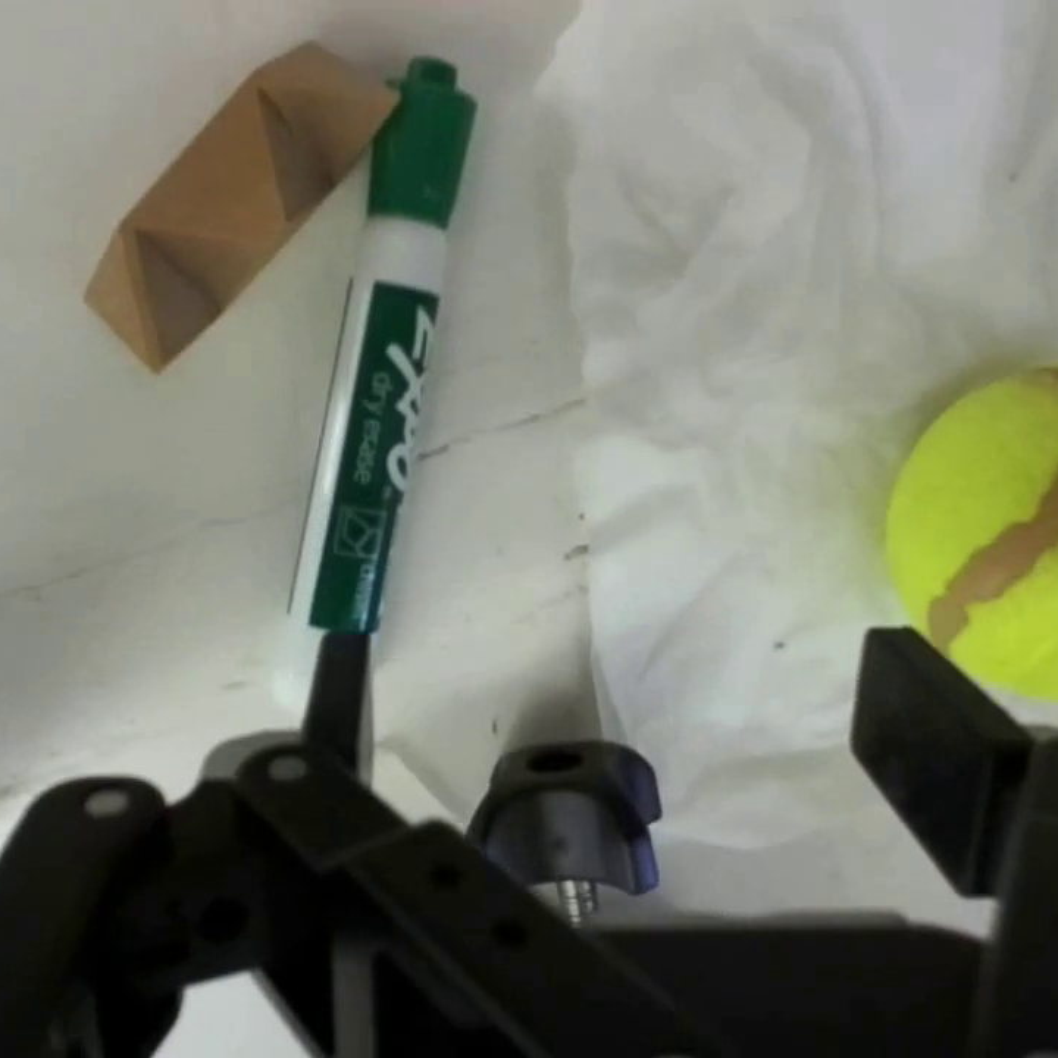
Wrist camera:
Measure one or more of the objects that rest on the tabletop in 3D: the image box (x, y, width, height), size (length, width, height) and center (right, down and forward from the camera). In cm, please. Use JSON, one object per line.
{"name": "brown wooden block", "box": [85, 44, 313, 328], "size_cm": [6.0, 2.1, 2.1], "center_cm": [-5.1, -5.7, 18.4]}

